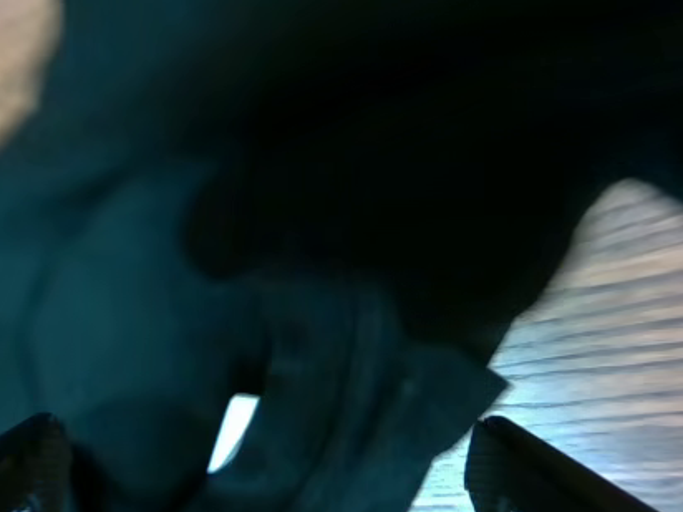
fingers to the black garment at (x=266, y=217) how far
[inches]
Answer: Roughly 3.3 inches.
